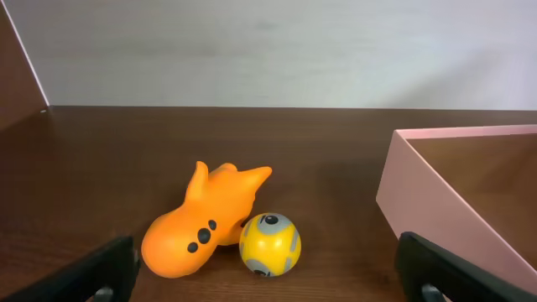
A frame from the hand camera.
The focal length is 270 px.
[request] Does the orange toy show up to the right of the hand in the frame? Reply YES or NO.
[reply] NO
[request] Straight-line from the fingertips, is the yellow ball at most 190 millimetres away? Reply YES or NO.
[reply] YES
